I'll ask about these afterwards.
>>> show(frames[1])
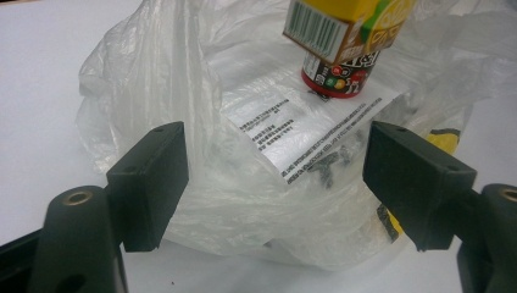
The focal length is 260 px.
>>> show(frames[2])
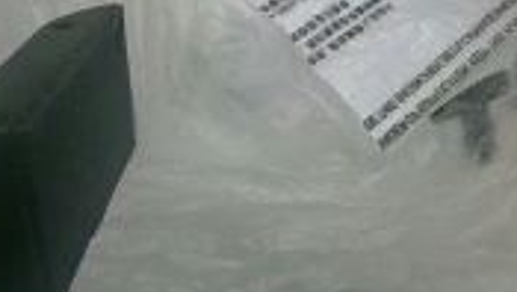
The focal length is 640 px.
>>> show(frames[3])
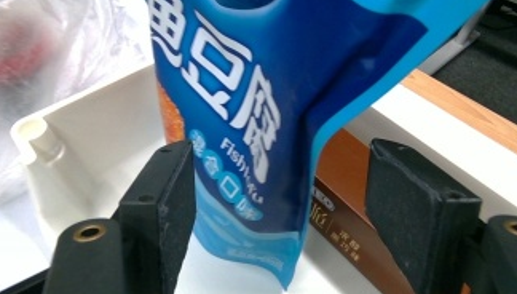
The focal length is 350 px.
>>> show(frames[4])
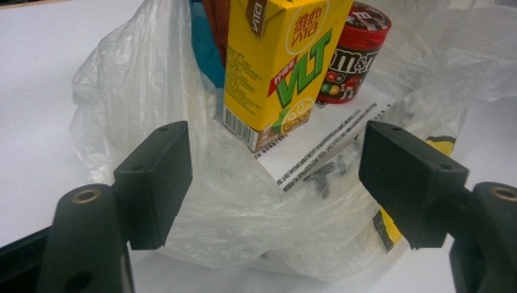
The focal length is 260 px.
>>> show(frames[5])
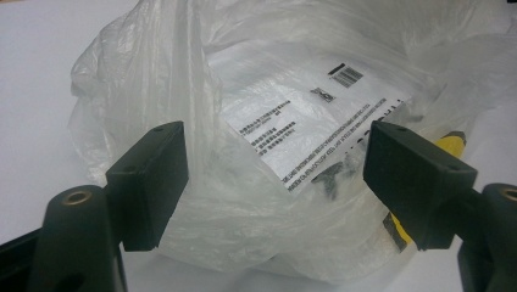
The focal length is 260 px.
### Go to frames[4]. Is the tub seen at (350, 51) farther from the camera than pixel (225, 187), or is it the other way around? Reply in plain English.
That would be the tub seen at (350, 51).

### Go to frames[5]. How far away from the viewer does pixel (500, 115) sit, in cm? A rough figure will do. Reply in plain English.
Roughly 27 cm.

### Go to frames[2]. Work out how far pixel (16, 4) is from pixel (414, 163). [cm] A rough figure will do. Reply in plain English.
Estimated: 8 cm.

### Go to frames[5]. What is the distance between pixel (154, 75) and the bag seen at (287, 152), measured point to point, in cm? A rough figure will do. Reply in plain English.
~10 cm

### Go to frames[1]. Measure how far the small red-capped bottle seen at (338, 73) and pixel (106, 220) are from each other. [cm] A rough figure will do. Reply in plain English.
Estimated: 22 cm.

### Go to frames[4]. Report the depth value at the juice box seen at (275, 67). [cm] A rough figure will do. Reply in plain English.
About 15 cm.

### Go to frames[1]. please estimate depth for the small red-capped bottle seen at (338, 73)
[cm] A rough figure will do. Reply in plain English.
Somewhere near 23 cm.

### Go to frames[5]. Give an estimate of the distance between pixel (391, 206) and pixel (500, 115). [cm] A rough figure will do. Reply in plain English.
My estimate is 28 cm.

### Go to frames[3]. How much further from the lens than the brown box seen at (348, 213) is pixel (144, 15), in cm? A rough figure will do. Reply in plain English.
Looks like 20 cm.

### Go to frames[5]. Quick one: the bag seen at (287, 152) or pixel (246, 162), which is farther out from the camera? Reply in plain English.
My answer is the bag seen at (287, 152).

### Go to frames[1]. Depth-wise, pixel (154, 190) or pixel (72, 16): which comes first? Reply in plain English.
The nearer one is pixel (154, 190).

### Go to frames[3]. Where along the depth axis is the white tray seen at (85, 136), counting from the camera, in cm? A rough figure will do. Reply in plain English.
It's 24 cm away.

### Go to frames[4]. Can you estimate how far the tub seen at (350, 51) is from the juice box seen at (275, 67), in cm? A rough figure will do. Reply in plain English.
approx 10 cm

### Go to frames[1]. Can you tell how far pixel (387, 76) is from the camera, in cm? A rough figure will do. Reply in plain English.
That's 28 cm.

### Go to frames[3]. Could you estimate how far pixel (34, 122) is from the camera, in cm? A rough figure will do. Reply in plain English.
Depth: 21 cm.

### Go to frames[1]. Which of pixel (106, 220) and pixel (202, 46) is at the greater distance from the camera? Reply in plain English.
Pixel (202, 46) is the farther one.

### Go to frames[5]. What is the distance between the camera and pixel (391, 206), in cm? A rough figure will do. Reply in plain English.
That's 9 cm.

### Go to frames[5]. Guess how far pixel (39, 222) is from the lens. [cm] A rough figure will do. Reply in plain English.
14 cm, roughly.

